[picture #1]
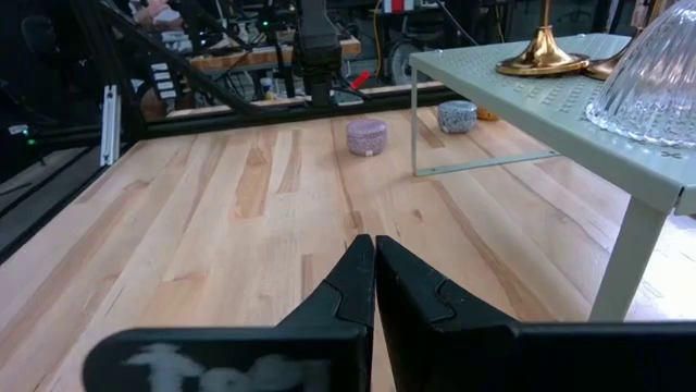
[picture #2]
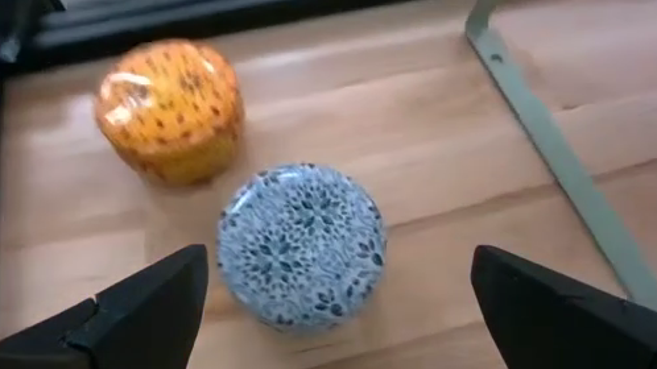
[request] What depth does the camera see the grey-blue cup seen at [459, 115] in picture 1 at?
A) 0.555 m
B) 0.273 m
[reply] A
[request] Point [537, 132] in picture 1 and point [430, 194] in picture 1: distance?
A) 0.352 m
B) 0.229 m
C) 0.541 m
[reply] B
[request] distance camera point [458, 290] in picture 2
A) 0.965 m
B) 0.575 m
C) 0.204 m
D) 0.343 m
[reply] C
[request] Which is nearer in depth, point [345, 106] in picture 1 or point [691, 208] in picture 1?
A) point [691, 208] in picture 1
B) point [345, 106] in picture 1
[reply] A
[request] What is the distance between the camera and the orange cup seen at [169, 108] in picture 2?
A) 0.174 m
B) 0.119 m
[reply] A
